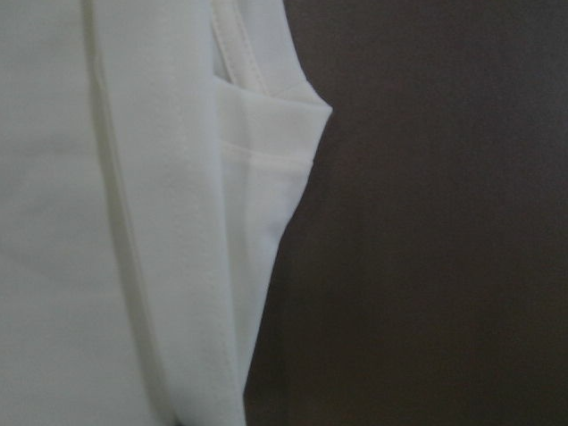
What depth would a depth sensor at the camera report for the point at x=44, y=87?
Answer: Roughly 126 millimeters
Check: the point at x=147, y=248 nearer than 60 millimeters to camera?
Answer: No
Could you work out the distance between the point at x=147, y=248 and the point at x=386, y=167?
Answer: Roughly 98 millimeters
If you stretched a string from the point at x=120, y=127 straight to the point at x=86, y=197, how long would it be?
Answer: Roughly 25 millimeters
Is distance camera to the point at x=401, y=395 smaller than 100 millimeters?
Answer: No
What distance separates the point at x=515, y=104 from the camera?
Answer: Roughly 193 millimeters
